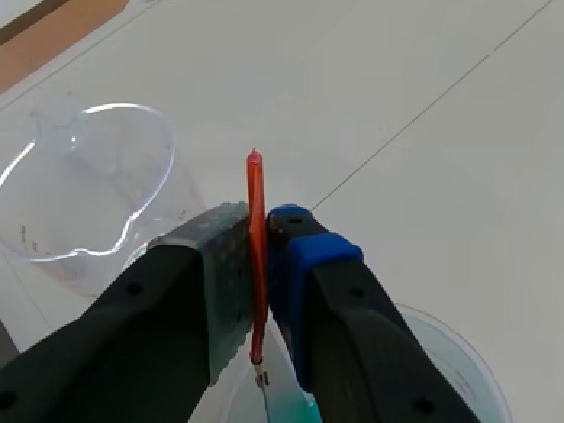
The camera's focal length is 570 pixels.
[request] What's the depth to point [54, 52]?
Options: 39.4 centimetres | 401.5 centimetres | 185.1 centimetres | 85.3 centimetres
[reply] 85.3 centimetres
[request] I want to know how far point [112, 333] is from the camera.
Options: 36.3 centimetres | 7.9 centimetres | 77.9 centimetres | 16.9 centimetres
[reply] 7.9 centimetres
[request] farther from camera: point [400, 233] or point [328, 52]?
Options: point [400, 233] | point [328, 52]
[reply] point [328, 52]
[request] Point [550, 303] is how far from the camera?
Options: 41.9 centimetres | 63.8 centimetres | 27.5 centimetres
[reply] 27.5 centimetres
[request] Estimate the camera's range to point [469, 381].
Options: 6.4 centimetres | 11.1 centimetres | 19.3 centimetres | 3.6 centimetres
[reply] 19.3 centimetres
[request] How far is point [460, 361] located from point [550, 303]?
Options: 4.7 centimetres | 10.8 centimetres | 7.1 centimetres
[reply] 10.8 centimetres
